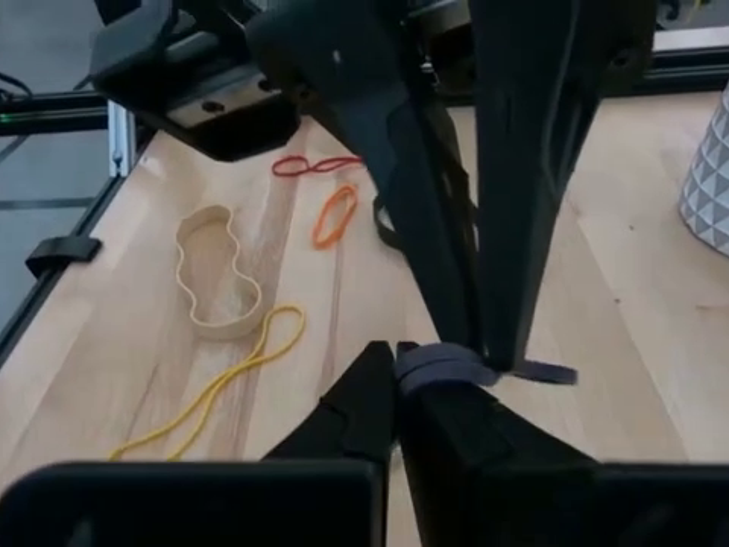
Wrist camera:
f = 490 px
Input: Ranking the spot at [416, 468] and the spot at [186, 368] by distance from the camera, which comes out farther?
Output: spot at [186, 368]
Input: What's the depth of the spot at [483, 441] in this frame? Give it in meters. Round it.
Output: 0.06
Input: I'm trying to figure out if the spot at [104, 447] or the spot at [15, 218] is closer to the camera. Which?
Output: spot at [104, 447]
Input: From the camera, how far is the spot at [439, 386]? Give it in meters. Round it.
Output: 0.08
